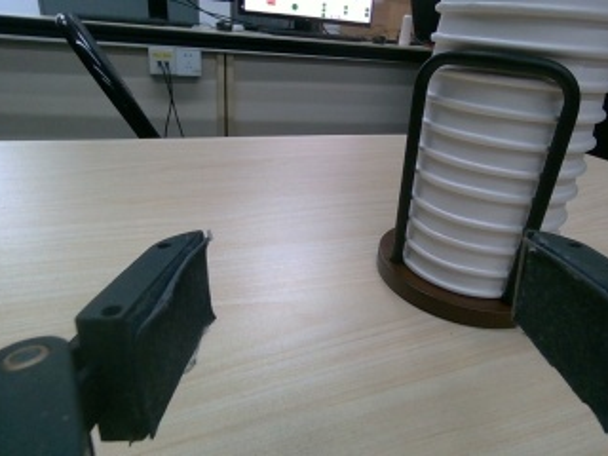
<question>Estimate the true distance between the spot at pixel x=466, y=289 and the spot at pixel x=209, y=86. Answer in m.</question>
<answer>1.494</answer>
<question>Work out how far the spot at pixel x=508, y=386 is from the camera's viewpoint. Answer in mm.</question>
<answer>174</answer>
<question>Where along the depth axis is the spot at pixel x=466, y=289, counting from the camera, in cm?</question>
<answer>21.2</answer>
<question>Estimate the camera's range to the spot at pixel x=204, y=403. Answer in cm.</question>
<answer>16.0</answer>
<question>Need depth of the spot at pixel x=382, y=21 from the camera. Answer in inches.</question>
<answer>71.8</answer>
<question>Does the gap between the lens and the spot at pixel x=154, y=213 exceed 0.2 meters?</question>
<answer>yes</answer>
